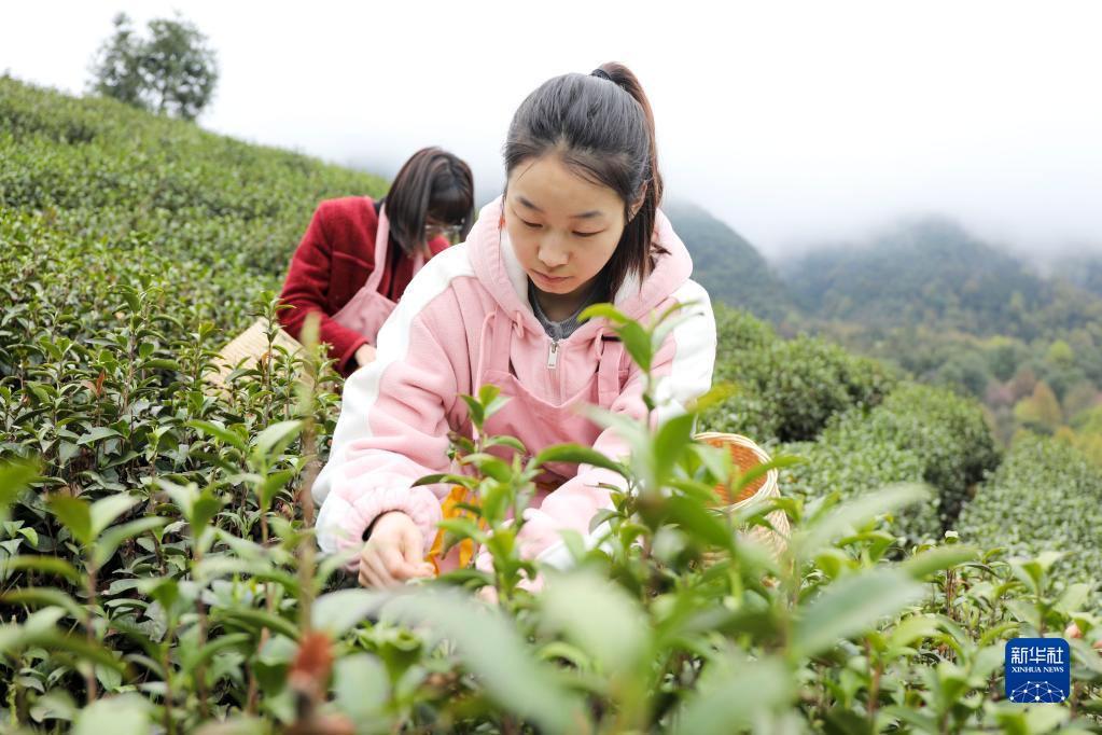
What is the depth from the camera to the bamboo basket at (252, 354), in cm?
269.7
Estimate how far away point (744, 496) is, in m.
2.158
